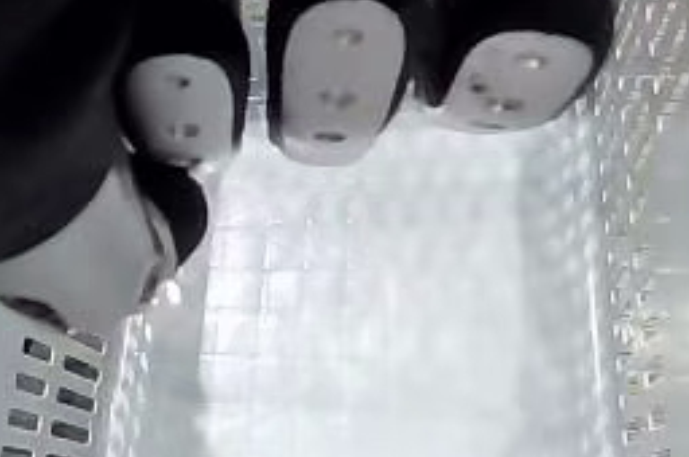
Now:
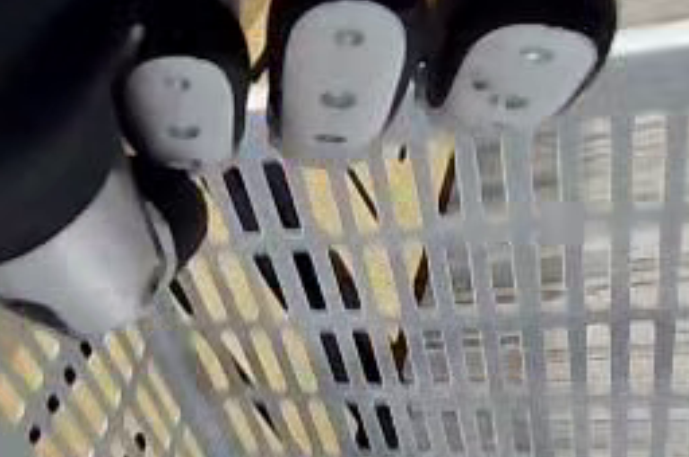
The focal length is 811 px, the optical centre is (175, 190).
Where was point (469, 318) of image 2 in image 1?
out of view
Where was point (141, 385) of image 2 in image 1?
out of view
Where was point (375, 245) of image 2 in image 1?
out of view
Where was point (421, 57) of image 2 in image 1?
on the gripper
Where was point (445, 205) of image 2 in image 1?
out of view
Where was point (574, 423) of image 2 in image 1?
out of view
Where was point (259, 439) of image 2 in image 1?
out of view
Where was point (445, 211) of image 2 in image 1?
out of view
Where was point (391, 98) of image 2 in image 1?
on the gripper
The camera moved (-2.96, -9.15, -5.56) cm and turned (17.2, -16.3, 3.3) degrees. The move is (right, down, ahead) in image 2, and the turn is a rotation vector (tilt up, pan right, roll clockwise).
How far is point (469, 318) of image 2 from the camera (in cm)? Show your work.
Same point in image 1: out of view, so can't triangulate
Estimated depth ≈ 30.0 cm
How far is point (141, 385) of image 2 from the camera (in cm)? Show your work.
Same point in image 1: out of view, so can't triangulate
Estimated depth ≈ 34.0 cm
